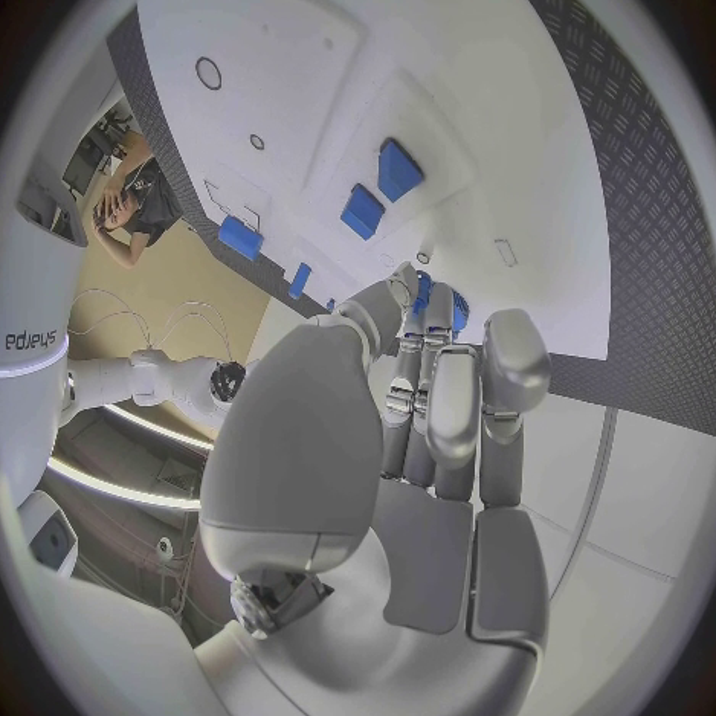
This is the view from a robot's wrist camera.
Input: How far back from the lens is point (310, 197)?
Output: 0.151 metres or so.
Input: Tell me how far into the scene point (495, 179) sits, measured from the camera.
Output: About 0.072 metres.
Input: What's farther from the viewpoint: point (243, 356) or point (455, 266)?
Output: The farther one is point (243, 356).
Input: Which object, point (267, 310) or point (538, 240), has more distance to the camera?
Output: Point (267, 310), it's more distant.
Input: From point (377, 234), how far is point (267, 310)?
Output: Roughly 2.420 metres.
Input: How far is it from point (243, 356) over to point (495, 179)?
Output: Around 2.638 metres, point to point.
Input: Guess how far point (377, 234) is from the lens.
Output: Around 0.141 metres.
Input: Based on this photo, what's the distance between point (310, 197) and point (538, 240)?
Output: About 0.166 metres, straight-line.
